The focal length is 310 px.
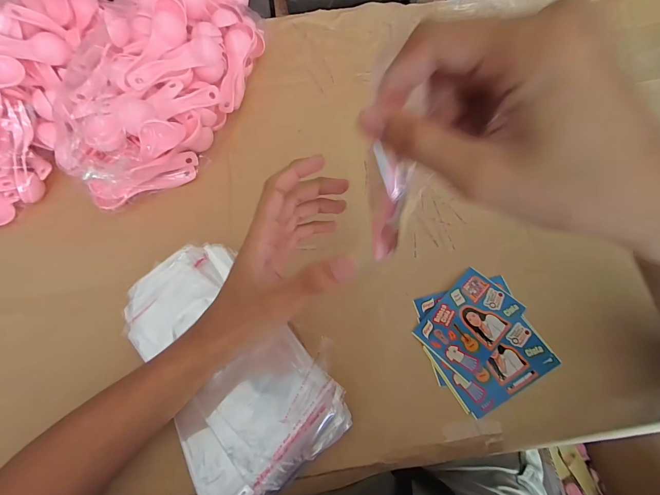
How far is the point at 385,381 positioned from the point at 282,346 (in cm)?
9.7

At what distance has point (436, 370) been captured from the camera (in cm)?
27.4

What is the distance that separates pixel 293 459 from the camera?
217 mm

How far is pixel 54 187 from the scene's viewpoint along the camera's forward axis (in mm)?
386

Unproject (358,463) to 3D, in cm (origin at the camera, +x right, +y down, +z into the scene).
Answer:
(2.3, 17.2, 25.0)

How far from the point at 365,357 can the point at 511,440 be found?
0.133 meters

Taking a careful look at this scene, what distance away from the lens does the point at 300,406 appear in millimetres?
226

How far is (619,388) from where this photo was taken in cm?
27.1

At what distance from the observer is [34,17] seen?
375mm

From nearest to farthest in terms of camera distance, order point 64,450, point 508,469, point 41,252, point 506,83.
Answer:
point 506,83 < point 64,450 < point 41,252 < point 508,469

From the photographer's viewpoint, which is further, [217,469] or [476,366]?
[476,366]

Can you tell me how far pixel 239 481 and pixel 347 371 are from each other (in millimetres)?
112

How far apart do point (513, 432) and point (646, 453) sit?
104.0 cm

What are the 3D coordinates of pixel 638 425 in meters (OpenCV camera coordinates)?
(0.262, 0.151, 0.266)

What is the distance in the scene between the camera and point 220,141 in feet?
1.284

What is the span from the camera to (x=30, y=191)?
36.1 cm

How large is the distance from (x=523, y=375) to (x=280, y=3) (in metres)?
0.639

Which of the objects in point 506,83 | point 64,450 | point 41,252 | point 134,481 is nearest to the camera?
point 506,83

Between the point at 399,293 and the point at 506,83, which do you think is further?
the point at 399,293

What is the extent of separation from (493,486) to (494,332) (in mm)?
364

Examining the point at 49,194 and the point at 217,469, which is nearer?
the point at 217,469

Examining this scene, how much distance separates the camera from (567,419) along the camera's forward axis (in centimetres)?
26.8

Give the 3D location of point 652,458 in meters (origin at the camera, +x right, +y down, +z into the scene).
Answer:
(0.883, 0.577, 0.859)
